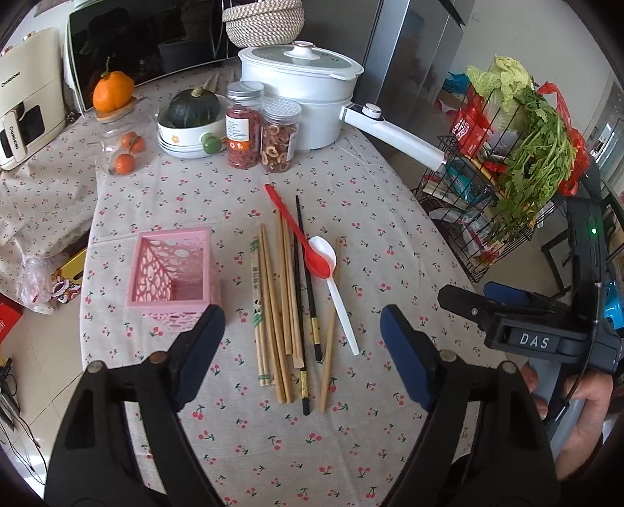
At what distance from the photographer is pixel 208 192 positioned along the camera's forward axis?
1.172 feet

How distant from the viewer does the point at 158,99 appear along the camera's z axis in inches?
16.90

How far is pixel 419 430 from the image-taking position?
0.199 m

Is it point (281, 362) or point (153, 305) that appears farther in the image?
point (281, 362)

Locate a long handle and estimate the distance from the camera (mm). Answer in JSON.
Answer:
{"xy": [397, 139], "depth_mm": 369}

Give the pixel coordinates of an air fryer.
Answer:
(27, 98)

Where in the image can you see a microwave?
(148, 43)

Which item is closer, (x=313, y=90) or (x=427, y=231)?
(x=313, y=90)

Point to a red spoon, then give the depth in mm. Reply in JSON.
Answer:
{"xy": [309, 253], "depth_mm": 312}

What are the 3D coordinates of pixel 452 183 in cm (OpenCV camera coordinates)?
(33.9, -14.0, 44.9)

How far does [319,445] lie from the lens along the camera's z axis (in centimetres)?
19.0

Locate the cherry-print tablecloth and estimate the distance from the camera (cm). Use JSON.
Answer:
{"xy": [242, 437], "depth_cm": 18.6}

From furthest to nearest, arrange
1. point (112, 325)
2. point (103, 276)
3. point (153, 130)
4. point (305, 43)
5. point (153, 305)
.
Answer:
point (153, 130) → point (305, 43) → point (103, 276) → point (112, 325) → point (153, 305)

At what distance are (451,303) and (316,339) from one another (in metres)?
0.159

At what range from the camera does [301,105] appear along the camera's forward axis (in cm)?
34.3

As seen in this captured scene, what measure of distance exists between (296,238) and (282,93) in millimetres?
232

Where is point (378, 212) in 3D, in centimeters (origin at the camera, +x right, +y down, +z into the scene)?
(13.1, -5.6, 39.1)

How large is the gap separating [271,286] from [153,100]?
1.728 ft

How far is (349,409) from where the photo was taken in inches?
8.58

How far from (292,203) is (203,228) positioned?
18.9 cm

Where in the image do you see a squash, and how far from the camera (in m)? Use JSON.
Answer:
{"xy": [191, 121], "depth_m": 0.347}

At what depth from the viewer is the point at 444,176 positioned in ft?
1.516

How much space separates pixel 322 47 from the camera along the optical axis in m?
0.517
